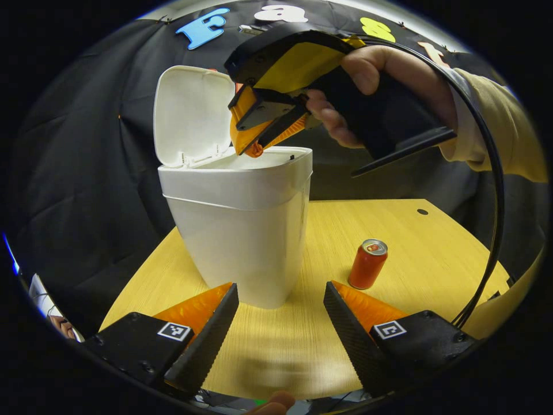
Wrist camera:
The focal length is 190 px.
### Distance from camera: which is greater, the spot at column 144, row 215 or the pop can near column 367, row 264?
The spot at column 144, row 215 is further.

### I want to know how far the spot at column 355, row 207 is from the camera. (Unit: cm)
It's 64.4 cm away.

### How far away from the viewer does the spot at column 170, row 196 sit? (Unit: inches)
That's 8.4 in.

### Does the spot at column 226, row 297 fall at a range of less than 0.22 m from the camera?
yes

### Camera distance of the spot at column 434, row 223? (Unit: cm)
I'd estimate 50.3 cm.

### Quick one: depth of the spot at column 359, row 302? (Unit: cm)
It's roughly 9.8 cm from the lens.

